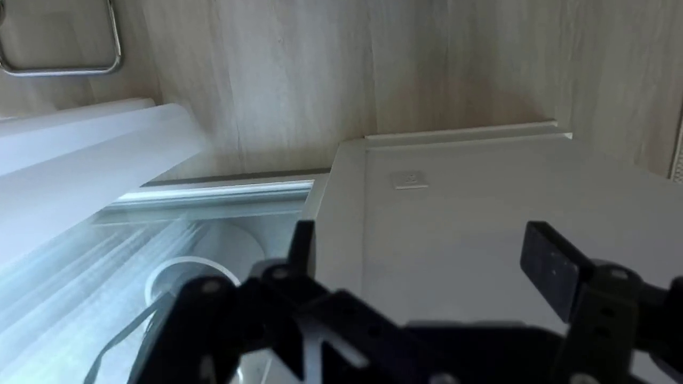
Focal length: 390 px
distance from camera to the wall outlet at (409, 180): 84.1 centimetres
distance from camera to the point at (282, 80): 121.2 centimetres
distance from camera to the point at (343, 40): 116.3 centimetres
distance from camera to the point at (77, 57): 122.2 centimetres
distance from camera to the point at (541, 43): 113.9 centimetres
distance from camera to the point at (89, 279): 111.3 centimetres
